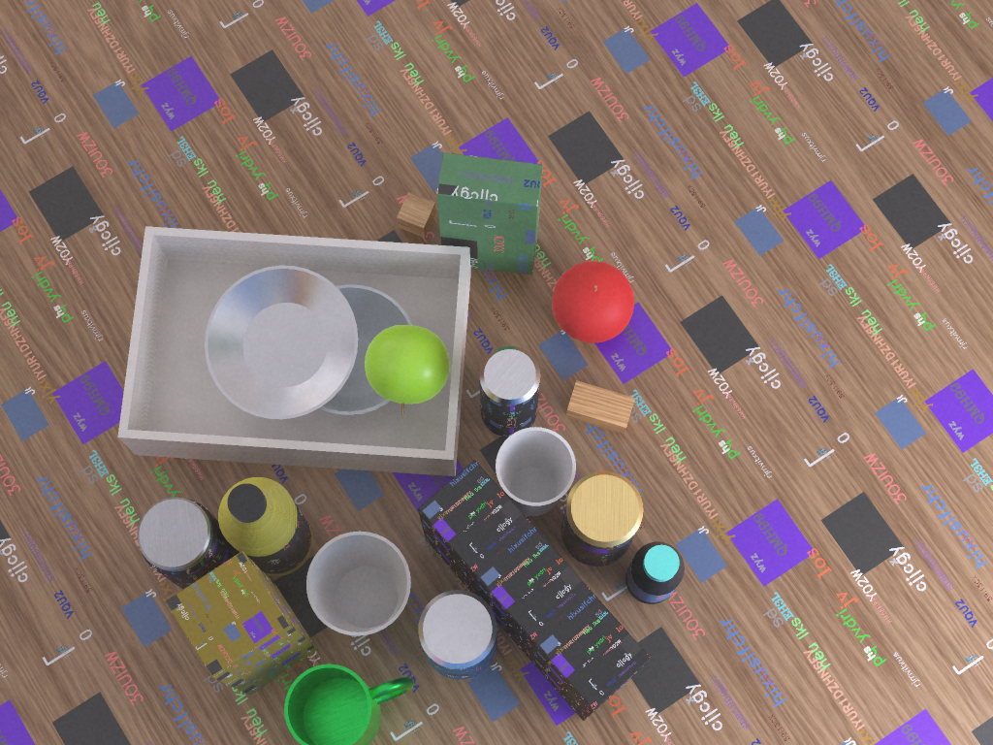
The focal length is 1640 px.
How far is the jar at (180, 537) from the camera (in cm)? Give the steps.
Actual size ~ 6.7 cm
Edges: (146, 561), (214, 516)
Size in the image = sqrt((214 - 146)**2 + (561 - 516)**2) = 82 px
Depth = focal length * actual size / size in the image = 1640 * 6.7 / 82 = 134.0 cm
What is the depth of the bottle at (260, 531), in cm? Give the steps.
Actual size ~ 6.1 cm
Edges: (241, 551), (293, 499)
Size in the image = sqrt((293 - 241)**2 + (551 - 499)**2) = 74 px
Depth = focal length * actual size / size in the image = 1640 * 6.1 / 74 = 135.2 cm
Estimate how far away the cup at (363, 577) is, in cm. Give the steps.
Actual size ~ 9.0 cm
Edges: (321, 620), (395, 546)
Size in the image = sqrt((395 - 321)**2 + (620 - 546)**2) = 105 px
Depth = focal length * actual size / size in the image = 1640 * 9.0 / 105 = 140.6 cm
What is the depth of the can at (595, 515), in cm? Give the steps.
Actual size ~ 6.5 cm
Edges: (566, 501), (635, 535)
Size in the image = sqrt((635 - 566)**2 + (535 - 501)**2) = 77 px
Depth = focal length * actual size / size in the image = 1640 * 6.5 / 77 = 138.4 cm
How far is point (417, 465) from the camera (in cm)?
148.8
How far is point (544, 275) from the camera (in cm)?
157.8
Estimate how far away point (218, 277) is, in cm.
157.4
